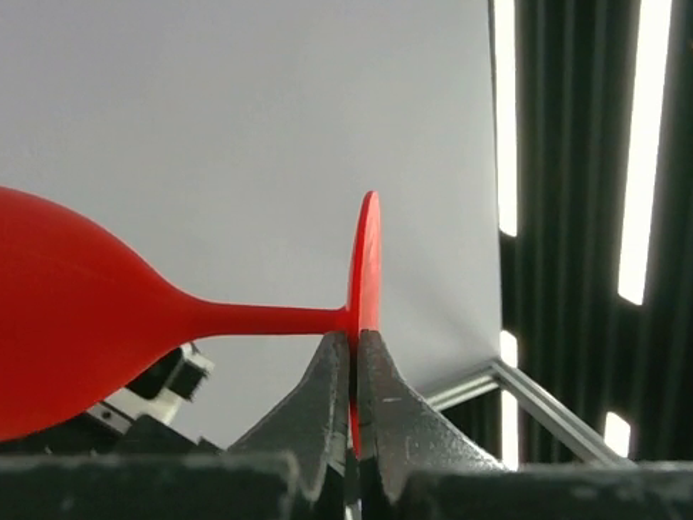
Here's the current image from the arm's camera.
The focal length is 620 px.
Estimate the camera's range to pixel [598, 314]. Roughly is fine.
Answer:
about 246cm
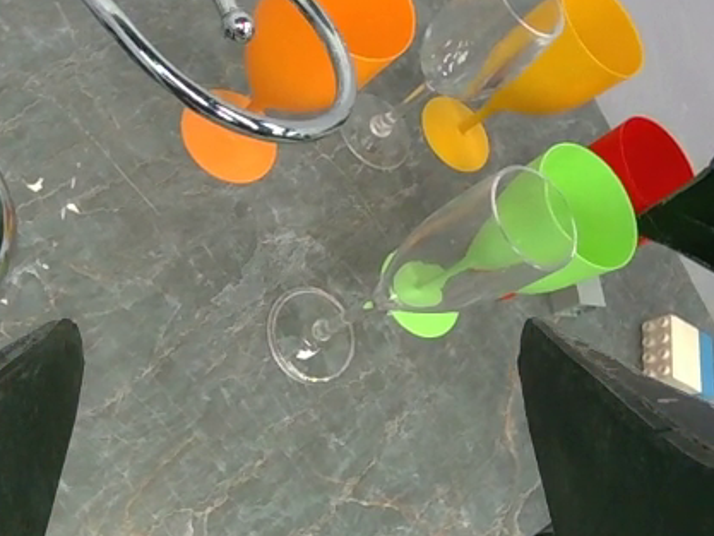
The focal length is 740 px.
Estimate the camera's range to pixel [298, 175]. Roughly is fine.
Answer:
about 55cm
